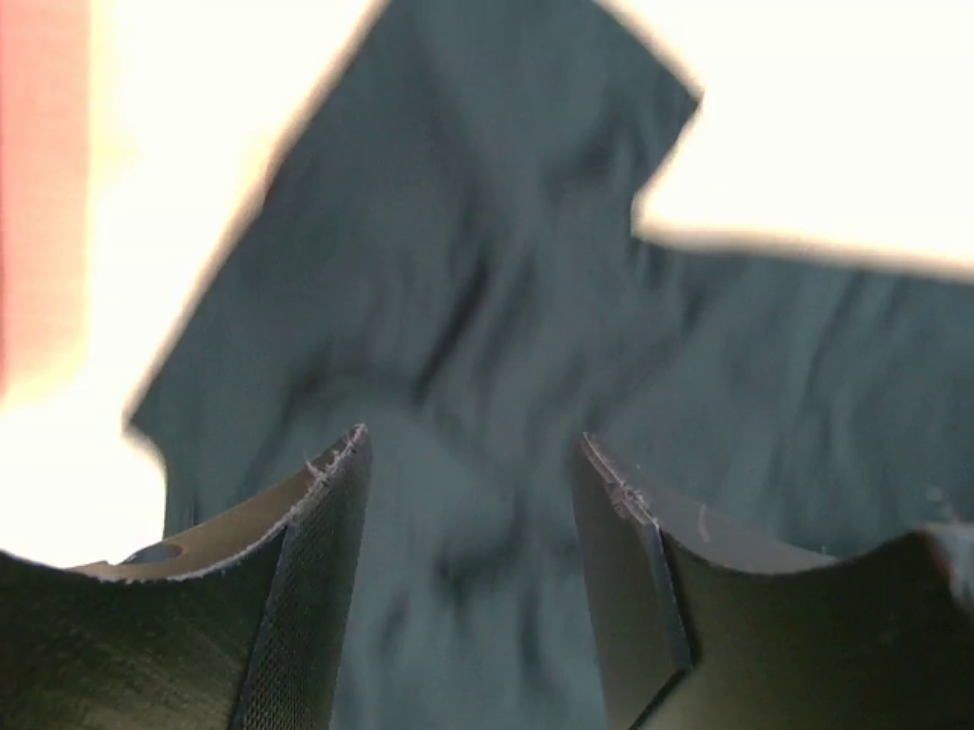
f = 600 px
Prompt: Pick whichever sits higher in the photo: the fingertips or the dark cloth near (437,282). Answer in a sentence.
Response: The dark cloth near (437,282) is higher in the photo.

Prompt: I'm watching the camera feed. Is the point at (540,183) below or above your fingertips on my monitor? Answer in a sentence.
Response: In the image, the point at (540,183) is above the fingertips.

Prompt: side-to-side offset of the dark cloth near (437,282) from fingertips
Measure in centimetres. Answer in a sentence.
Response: The arm's lateral step to align the jaws with the dark cloth near (437,282) is 2cm left.

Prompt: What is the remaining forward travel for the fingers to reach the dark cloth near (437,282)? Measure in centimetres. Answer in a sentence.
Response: Along the gripper's pointing direction, the dark cloth near (437,282) lies ahead of the fingertips by 13cm.

